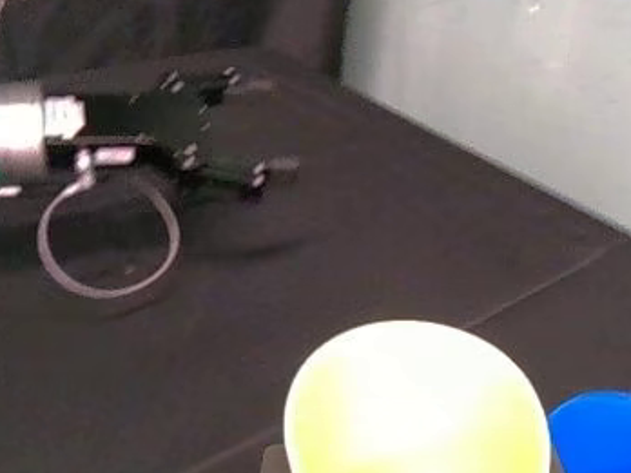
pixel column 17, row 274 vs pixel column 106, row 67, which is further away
Pixel column 106, row 67
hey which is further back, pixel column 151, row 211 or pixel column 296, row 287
Pixel column 151, row 211
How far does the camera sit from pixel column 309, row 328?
Approximately 45.6 cm
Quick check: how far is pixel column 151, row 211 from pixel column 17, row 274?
Approximately 11.6 cm
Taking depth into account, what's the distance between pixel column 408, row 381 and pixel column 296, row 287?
Approximately 31.9 cm
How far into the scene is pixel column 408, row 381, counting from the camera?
Approximately 17.8 cm
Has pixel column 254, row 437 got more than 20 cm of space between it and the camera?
Yes
